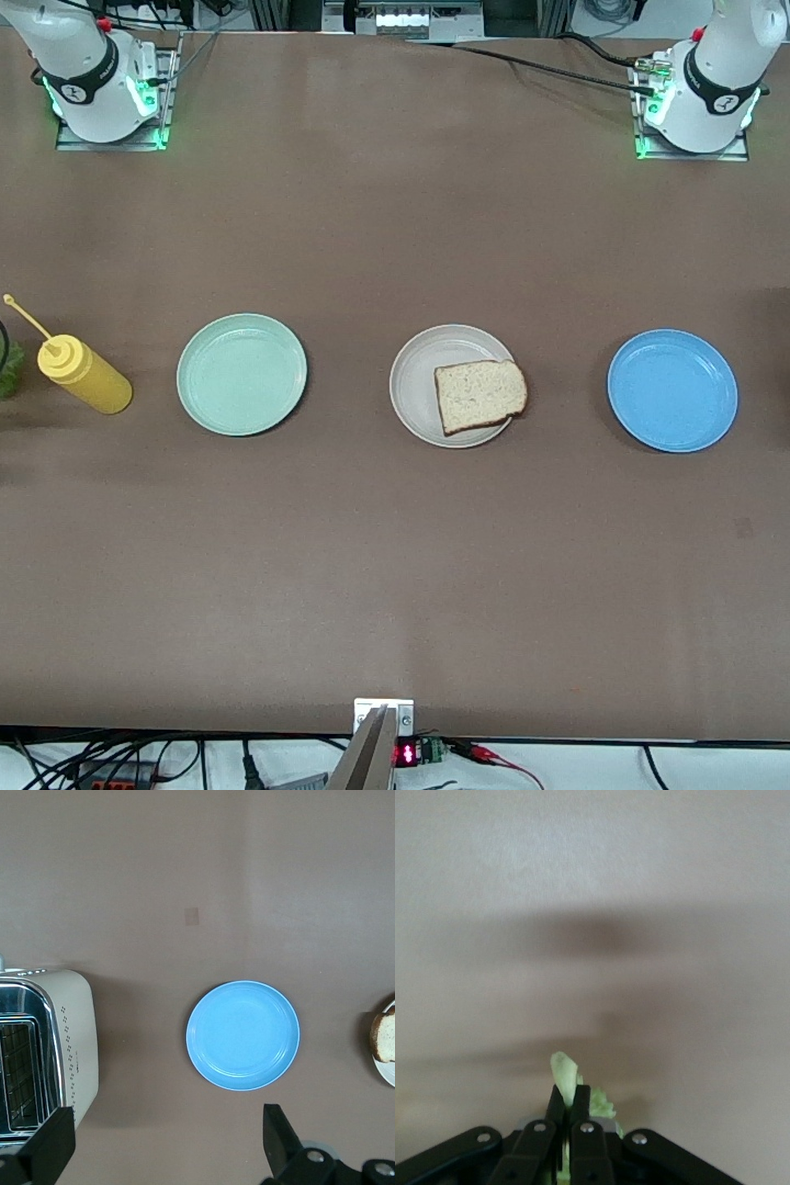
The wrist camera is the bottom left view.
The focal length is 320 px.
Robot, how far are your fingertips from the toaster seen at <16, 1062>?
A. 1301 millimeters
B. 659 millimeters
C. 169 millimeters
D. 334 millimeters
D. 334 millimeters
